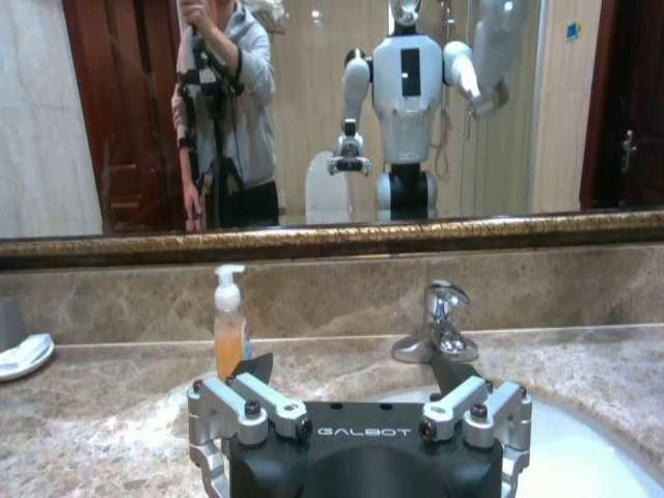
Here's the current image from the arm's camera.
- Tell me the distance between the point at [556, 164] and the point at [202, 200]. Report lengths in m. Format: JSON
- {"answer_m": 1.8}
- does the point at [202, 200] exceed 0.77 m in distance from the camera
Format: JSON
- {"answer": true}
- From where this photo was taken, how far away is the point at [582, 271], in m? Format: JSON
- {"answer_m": 0.6}
